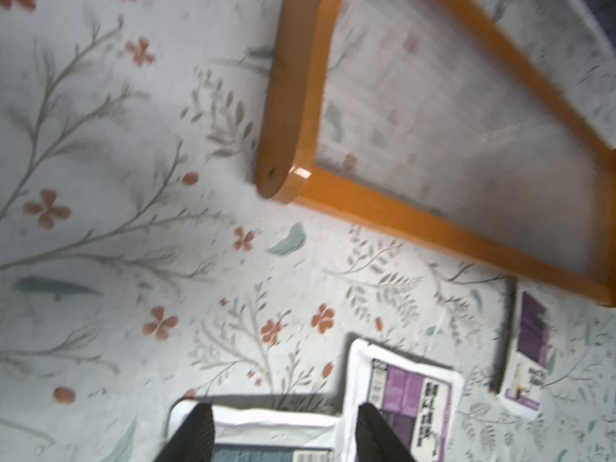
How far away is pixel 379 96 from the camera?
22.4 centimetres

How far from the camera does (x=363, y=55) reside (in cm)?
21.6

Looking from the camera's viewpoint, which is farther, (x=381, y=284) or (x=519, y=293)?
(x=519, y=293)

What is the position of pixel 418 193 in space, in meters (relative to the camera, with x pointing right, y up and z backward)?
(0.082, 0.026, -0.244)

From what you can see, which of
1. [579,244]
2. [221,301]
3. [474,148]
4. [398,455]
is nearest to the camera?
[398,455]

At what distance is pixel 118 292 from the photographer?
0.416ft

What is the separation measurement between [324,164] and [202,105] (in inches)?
3.04

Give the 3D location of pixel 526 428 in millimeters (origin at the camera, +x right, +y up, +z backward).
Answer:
(218, -187, -327)

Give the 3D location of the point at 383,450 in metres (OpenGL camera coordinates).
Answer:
(0.018, -0.048, -0.073)

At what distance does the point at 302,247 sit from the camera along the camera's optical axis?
0.600 feet

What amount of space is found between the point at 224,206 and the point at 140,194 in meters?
0.04

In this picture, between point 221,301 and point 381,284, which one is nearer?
point 221,301

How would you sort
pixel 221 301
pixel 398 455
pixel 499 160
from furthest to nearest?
pixel 499 160, pixel 221 301, pixel 398 455

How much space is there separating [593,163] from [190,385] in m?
0.53

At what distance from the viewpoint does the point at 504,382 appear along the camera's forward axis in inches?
11.17

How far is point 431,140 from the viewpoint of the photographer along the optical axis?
25.6 centimetres

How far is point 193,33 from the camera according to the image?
0.15 metres

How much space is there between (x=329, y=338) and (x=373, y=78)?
0.17 metres

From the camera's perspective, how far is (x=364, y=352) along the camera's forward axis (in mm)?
203

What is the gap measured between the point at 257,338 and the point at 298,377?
0.04 metres

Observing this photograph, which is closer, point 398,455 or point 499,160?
point 398,455

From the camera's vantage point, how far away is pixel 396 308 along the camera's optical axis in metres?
0.23

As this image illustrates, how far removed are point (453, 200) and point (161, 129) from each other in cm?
22.8
